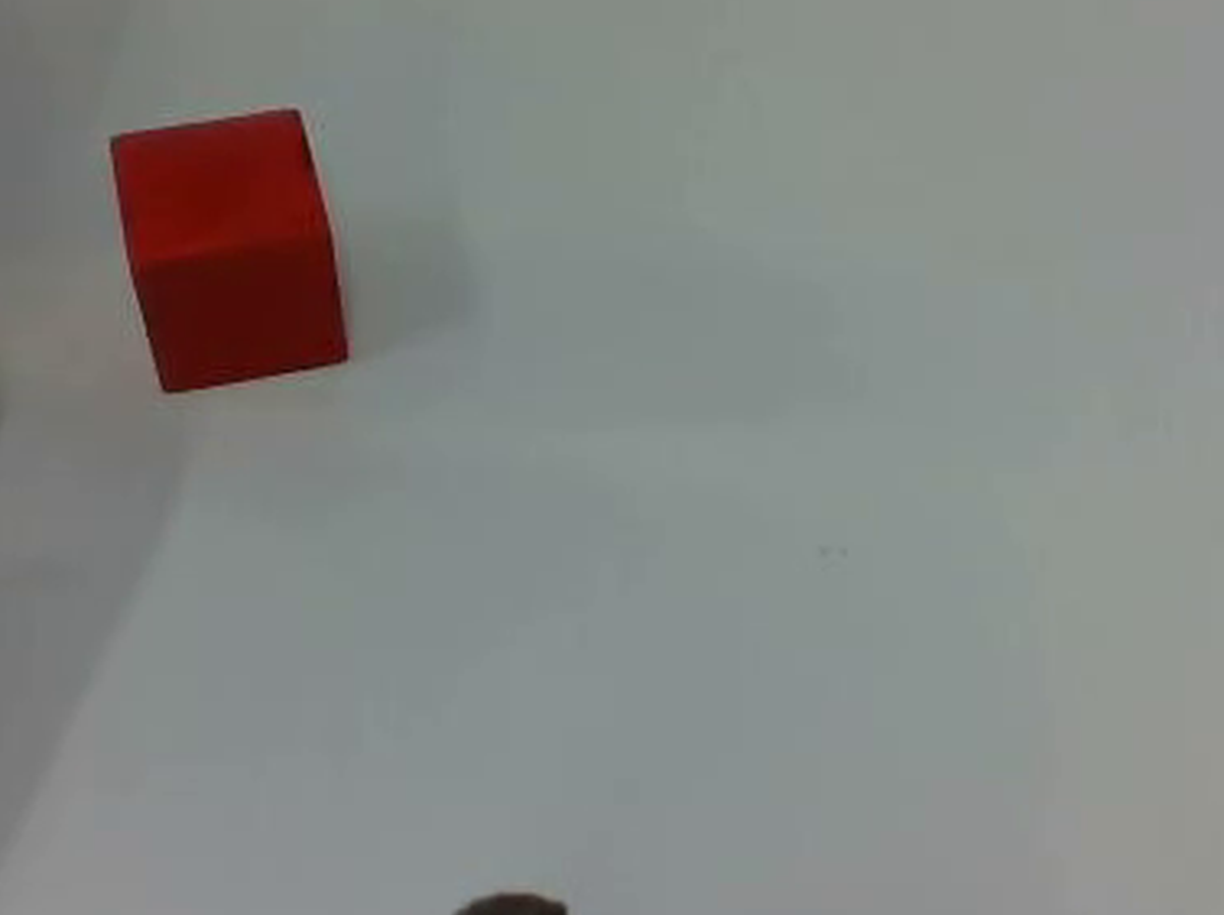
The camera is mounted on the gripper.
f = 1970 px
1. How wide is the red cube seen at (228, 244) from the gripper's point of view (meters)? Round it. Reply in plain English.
Somewhere near 0.05 meters.
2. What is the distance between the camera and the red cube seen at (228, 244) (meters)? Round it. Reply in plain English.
It's roughly 0.49 meters from the lens.
